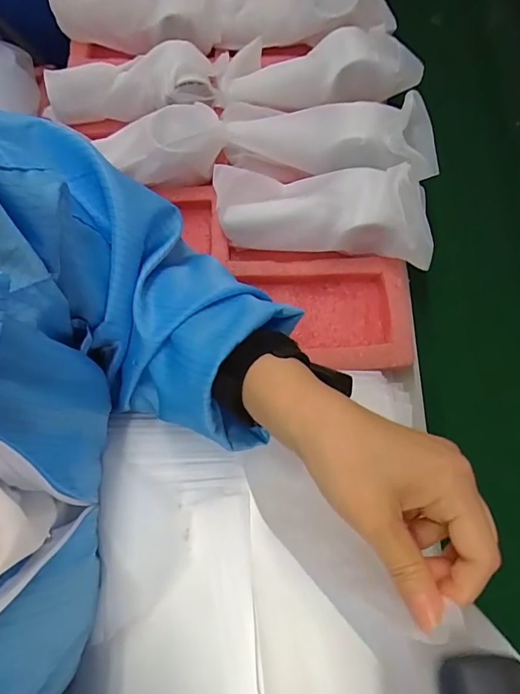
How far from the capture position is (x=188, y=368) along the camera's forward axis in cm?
28.2

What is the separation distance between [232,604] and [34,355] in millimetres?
213

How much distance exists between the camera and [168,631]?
312 millimetres

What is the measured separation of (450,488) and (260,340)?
135 mm

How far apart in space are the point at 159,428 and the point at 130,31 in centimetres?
37.8

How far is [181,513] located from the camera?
337 mm

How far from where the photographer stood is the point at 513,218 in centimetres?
45.4

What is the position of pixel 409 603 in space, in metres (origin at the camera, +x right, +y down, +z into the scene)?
(0.075, 0.128, 0.225)

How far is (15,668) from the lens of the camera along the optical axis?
0.220 m

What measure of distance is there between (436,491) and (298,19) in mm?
436

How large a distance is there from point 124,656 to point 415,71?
0.526 meters

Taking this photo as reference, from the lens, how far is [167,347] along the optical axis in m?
0.302

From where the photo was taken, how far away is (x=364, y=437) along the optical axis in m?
0.226

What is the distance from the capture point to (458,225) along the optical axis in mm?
443

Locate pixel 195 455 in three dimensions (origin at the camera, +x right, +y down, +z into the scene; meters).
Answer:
(-0.051, 0.086, 0.361)

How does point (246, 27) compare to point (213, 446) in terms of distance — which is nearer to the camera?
point (213, 446)

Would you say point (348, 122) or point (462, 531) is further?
point (348, 122)

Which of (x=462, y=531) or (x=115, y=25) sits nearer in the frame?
(x=462, y=531)

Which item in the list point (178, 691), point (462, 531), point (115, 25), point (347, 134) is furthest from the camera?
point (115, 25)

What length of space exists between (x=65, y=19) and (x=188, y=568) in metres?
0.516

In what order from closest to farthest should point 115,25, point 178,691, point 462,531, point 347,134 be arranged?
point 462,531 → point 178,691 → point 347,134 → point 115,25

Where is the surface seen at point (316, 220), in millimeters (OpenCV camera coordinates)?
(49, -109, 382)

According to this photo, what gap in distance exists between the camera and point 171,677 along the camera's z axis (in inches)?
12.05
